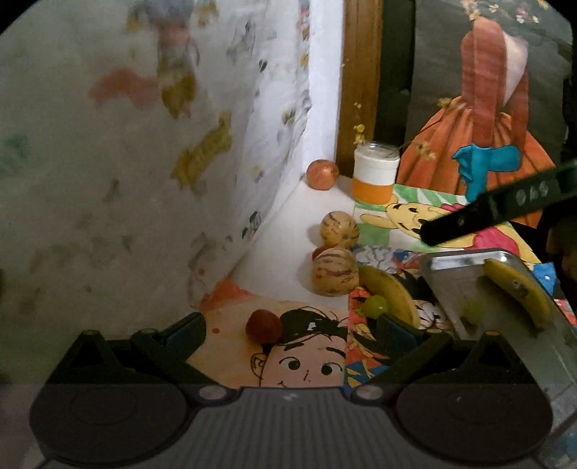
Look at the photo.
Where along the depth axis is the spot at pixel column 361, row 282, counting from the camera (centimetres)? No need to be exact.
29 cm.

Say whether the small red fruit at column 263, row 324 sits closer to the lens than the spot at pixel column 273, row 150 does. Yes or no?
Yes.

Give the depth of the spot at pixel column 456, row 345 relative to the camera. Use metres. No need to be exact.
0.08 m.

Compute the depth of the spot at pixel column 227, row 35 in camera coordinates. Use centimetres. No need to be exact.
13 cm.

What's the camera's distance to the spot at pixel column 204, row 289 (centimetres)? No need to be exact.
20 cm.

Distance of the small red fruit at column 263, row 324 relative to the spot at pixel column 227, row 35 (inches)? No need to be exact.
9 in.

